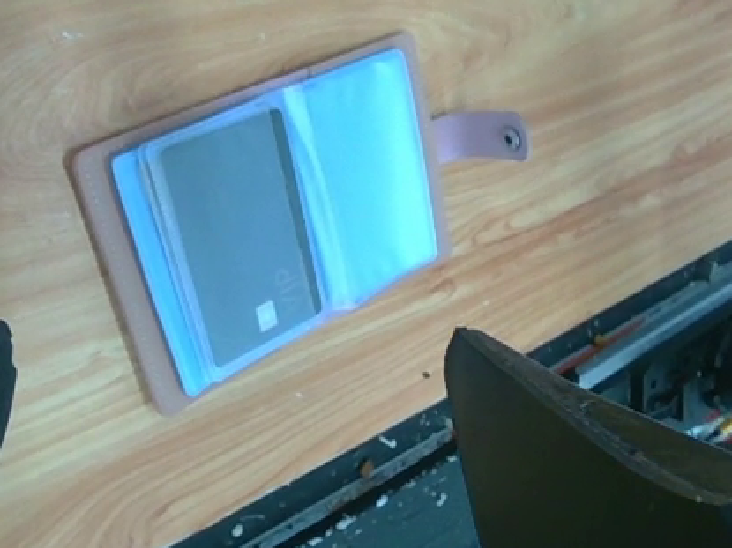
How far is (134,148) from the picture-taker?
24.5 centimetres

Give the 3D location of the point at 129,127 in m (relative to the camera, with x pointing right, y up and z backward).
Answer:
(-0.081, 0.050, -0.251)

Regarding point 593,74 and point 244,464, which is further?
point 593,74

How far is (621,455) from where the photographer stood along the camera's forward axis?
0.093 m

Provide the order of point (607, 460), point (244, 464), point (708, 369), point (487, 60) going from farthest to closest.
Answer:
point (708, 369)
point (487, 60)
point (244, 464)
point (607, 460)

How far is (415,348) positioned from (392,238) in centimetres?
6.3

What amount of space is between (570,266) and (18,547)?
1.030ft

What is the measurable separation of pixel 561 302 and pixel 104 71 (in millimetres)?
288

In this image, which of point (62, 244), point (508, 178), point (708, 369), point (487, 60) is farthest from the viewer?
point (708, 369)

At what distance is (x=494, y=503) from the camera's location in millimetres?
129

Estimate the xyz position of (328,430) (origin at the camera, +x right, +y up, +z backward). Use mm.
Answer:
(-18, -70, -343)

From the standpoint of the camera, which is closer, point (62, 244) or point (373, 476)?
point (62, 244)

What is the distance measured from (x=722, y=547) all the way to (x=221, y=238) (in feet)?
0.714

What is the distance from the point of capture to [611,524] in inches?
3.66

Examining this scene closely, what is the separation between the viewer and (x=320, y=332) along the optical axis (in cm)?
32.8

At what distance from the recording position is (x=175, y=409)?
278mm

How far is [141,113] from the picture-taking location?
0.831 feet

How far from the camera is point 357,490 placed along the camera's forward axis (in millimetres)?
373

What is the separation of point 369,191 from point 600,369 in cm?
23.5

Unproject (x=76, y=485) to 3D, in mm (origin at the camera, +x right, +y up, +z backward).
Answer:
(-104, -77, -264)

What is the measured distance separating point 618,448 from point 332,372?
24.7 centimetres

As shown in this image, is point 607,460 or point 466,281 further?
point 466,281

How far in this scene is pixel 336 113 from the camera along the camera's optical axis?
30.0 cm
